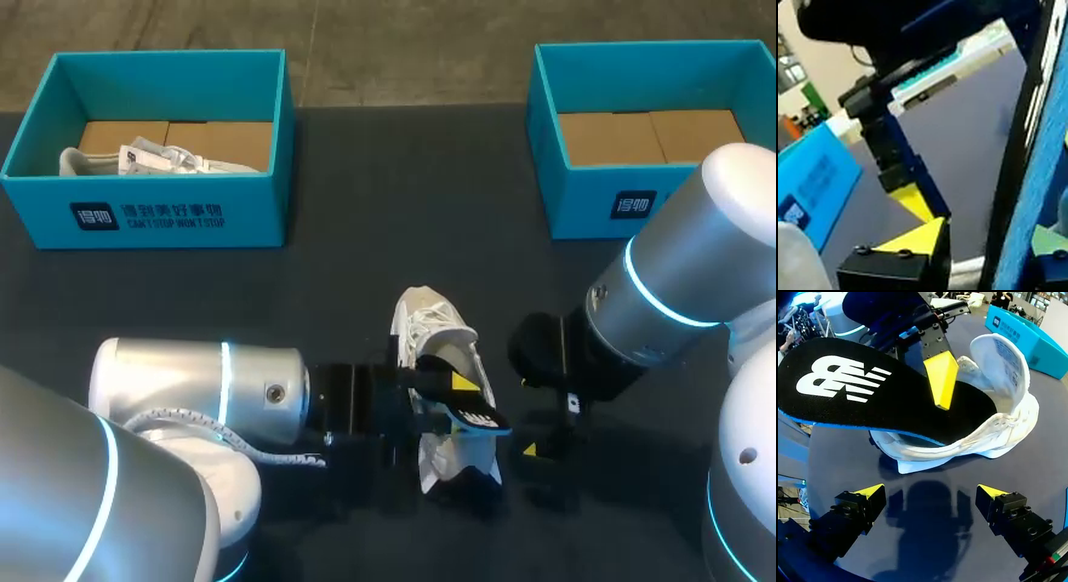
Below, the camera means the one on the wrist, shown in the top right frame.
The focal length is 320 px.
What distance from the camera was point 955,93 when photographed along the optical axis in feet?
2.69

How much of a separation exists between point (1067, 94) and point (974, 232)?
0.859 feet

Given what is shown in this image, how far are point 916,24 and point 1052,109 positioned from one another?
114mm

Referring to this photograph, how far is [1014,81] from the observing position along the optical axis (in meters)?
0.61

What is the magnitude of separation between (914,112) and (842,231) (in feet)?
1.57

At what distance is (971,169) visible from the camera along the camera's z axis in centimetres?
42.1

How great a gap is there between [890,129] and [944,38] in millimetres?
63

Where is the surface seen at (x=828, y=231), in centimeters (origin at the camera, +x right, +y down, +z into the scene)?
(-16.9, 15.2, 52.5)

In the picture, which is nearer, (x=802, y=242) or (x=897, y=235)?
(x=802, y=242)

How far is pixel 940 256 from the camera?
4.04 inches

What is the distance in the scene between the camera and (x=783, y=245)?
4.72 inches

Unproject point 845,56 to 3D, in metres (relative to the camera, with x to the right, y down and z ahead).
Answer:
(-0.641, -0.692, 2.438)

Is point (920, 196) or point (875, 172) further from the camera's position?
point (875, 172)

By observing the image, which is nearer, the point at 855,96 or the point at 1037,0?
the point at 1037,0

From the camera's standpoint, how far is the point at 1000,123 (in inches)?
19.22

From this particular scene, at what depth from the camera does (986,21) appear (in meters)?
0.15

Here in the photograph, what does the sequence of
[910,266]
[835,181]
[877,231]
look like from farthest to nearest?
1. [835,181]
2. [877,231]
3. [910,266]

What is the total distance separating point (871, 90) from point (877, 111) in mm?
13

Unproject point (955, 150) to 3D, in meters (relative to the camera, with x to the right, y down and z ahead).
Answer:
(0.052, 0.009, 0.511)

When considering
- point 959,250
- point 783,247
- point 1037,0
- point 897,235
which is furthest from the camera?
point 897,235

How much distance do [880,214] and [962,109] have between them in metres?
0.30

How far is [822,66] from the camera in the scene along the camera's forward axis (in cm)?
252.8

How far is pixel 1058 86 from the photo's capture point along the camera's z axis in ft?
0.22
